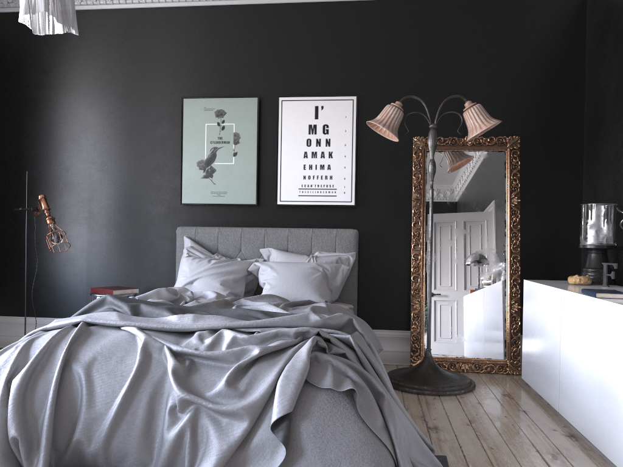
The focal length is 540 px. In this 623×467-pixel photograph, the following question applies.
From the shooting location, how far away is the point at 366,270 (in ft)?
17.2

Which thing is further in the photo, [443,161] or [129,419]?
[443,161]

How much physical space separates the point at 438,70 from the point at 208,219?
267 cm

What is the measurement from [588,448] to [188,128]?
4316mm

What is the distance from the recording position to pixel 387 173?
5.22 m

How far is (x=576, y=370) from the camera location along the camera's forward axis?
11.0ft

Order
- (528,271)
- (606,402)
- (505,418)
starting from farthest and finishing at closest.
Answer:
(528,271)
(505,418)
(606,402)

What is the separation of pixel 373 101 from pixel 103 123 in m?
2.76

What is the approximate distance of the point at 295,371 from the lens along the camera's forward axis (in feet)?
8.32

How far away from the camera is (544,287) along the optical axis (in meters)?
4.00

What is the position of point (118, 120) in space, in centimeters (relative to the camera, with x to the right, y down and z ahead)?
(-197, -127, 553)

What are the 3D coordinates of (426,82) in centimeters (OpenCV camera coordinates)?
(110, -155, 517)

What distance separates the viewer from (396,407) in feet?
8.92

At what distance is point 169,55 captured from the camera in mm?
5464

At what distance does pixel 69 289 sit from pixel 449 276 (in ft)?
12.6

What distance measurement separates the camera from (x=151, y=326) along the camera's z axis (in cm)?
298

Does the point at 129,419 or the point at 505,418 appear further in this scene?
the point at 505,418

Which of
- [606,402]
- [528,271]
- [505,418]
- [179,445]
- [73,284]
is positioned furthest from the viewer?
[73,284]

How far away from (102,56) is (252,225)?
7.69 feet

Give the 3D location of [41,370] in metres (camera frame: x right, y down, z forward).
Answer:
(-1.36, 0.63, 2.71)

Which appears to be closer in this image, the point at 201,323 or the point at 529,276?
the point at 201,323

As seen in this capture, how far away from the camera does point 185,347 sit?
2.70 metres

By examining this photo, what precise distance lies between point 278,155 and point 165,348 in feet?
9.74
